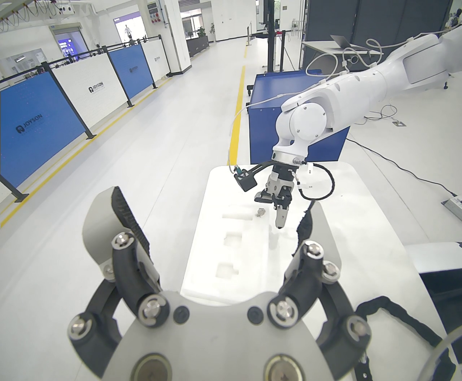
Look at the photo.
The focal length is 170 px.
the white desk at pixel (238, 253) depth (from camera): 18.3 inches.
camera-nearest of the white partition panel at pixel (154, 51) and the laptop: The laptop.
